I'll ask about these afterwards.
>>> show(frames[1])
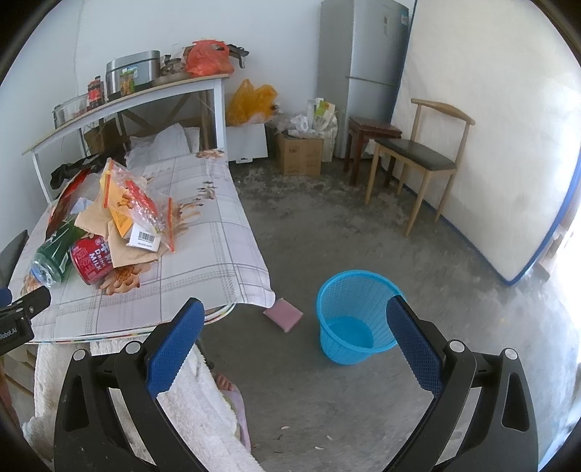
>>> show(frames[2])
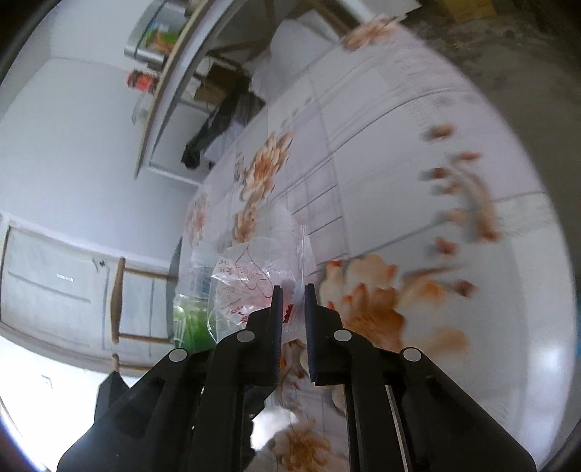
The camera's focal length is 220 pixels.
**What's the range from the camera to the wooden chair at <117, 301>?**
about 0.834 m

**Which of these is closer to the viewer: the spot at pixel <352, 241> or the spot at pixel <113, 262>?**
the spot at pixel <352, 241>

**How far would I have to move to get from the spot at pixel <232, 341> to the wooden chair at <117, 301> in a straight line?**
about 1.197 m

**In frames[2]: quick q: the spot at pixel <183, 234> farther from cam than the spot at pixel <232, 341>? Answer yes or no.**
yes

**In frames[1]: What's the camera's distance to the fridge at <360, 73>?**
about 1.323 m

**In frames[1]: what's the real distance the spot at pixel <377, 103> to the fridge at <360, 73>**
about 0.305 m

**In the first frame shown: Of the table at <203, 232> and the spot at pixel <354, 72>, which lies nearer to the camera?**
the table at <203, 232>

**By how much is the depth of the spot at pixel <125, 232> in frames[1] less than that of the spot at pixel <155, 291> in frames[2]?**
1.341 m

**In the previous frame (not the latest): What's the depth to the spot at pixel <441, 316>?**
about 0.724 m

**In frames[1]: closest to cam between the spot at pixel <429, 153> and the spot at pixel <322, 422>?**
the spot at pixel <322, 422>

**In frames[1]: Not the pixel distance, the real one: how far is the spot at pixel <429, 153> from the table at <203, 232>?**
about 1.193 m

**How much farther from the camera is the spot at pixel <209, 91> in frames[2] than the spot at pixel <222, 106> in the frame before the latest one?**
0.458 m

